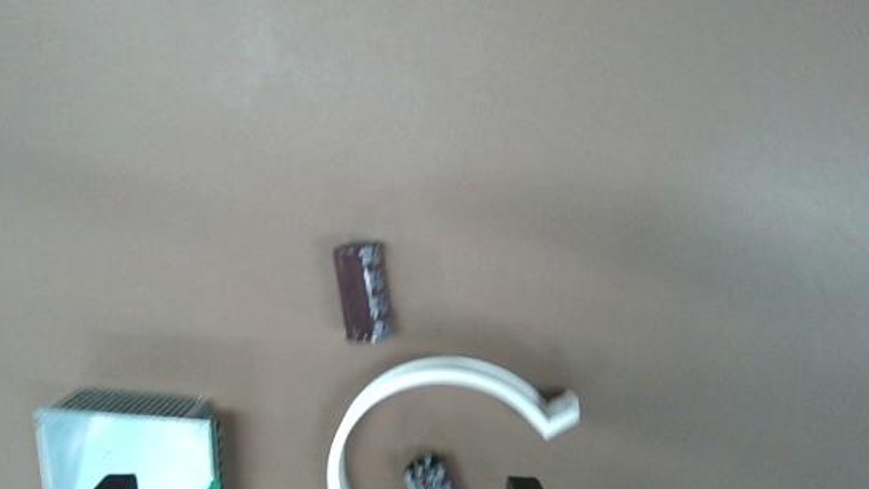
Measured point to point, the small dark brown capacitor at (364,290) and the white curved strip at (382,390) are 2.7 inches apart.
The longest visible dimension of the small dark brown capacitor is 2.5 inches.
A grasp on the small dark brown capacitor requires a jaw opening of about 1.2 inches.
